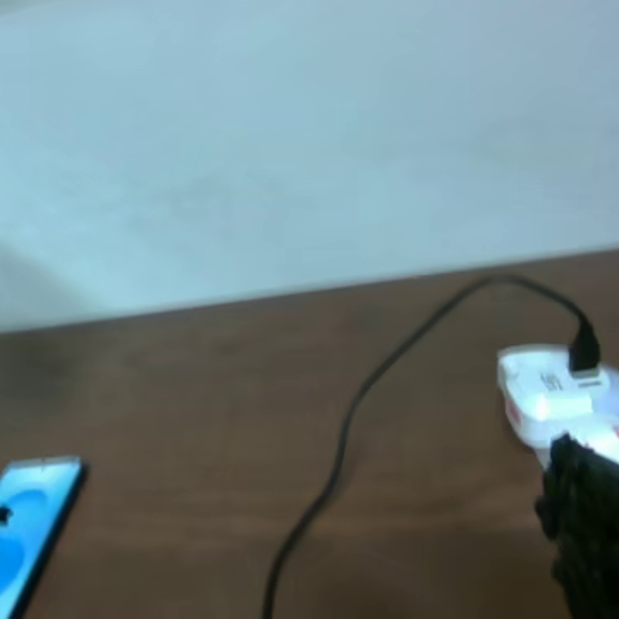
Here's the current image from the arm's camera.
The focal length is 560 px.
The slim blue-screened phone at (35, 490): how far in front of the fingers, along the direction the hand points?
About 0.261 meters along the axis.

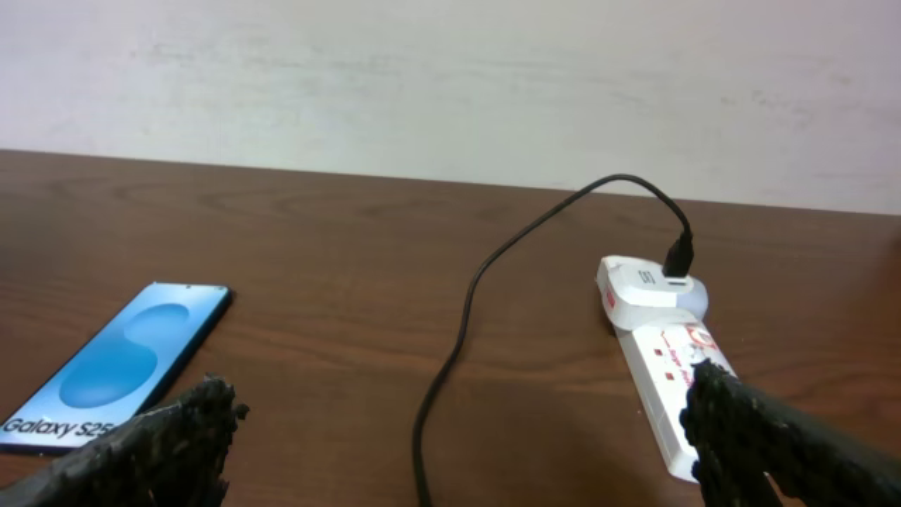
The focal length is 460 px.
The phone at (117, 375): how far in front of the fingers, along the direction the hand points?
About 0.164 meters along the axis.

